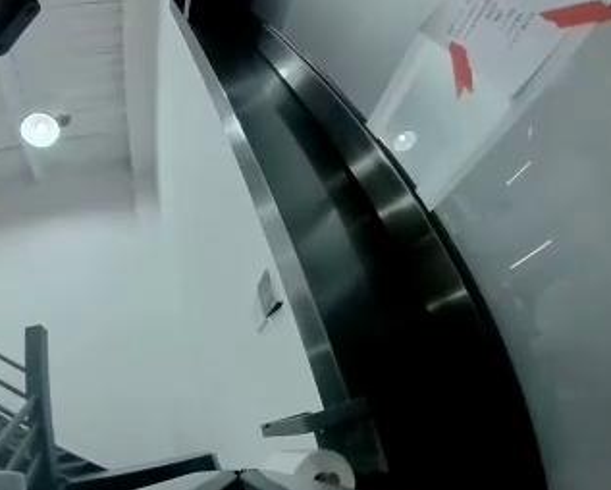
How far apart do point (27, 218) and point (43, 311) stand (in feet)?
5.848

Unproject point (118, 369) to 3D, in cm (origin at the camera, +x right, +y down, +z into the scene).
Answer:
(-213.5, 135.5, 266.6)

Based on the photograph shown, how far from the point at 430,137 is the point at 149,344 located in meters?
3.467

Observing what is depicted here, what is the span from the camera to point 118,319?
3.019 metres

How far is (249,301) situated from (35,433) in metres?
2.005

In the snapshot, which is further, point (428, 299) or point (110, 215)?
point (110, 215)

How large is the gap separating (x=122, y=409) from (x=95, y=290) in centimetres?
163.6

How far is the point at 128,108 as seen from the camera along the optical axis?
12.119ft

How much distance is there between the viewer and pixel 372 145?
24.40 inches

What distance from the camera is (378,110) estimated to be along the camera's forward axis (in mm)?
616

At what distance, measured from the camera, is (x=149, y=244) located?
380.7cm

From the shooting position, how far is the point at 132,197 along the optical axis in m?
4.246

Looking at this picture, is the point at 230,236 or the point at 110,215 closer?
the point at 230,236

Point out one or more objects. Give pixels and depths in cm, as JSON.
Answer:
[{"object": "roll", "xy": [326, 469], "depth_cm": 27.8}]

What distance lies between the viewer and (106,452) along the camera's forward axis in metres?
2.075

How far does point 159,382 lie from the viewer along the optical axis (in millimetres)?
2747

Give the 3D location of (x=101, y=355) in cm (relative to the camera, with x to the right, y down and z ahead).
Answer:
(-237.9, 120.4, 268.0)

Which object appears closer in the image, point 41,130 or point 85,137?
point 41,130
